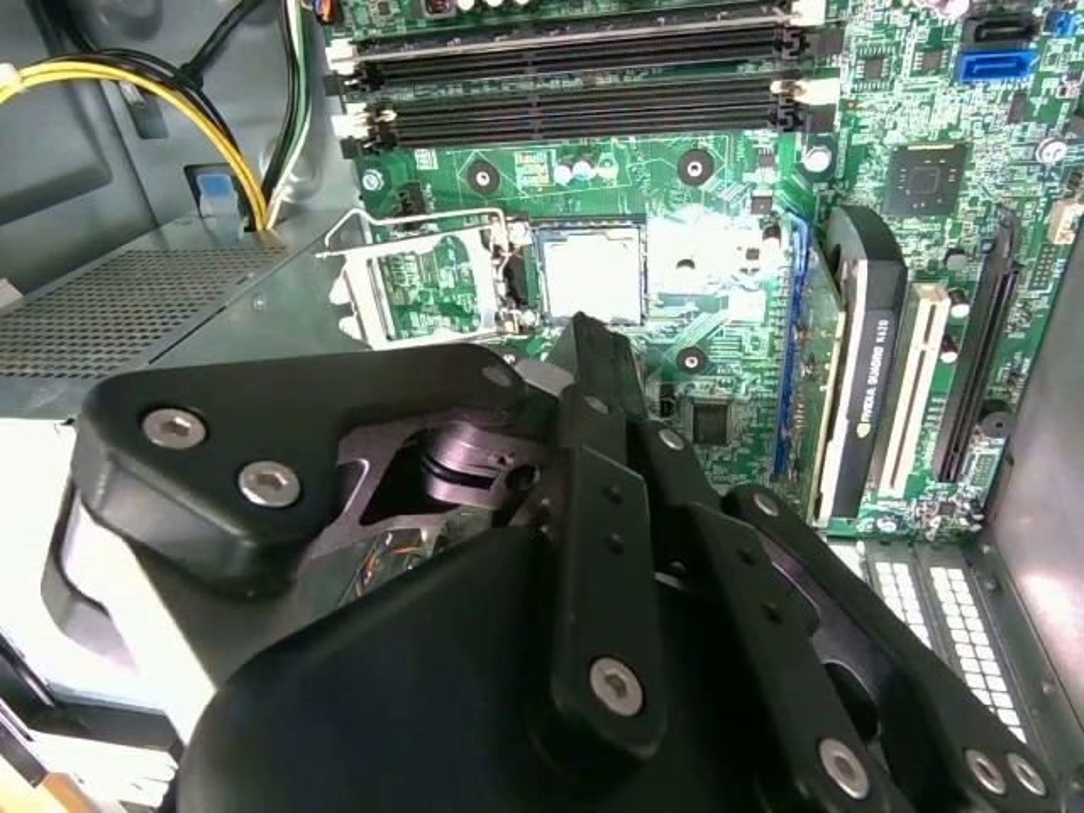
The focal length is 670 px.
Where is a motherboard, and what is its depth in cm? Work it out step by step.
Position in the image: (815, 199)
Edge pixels: (342, 271), (1062, 271)
Span in the image = 1062 - 342 = 720 px
Actual span ≈ 24.7 cm
Distance = focal length * actual span / span in the image = 670 * 24.7 / 720 = 23.0 cm
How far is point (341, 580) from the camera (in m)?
0.265
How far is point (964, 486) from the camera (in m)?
0.271
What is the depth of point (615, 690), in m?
0.064
